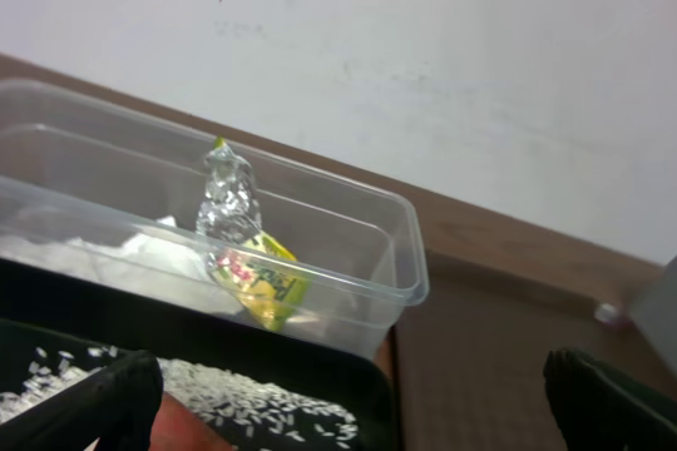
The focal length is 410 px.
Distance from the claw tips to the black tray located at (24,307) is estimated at 25 cm.
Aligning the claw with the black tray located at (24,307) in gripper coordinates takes 20 cm left and 8 cm down.
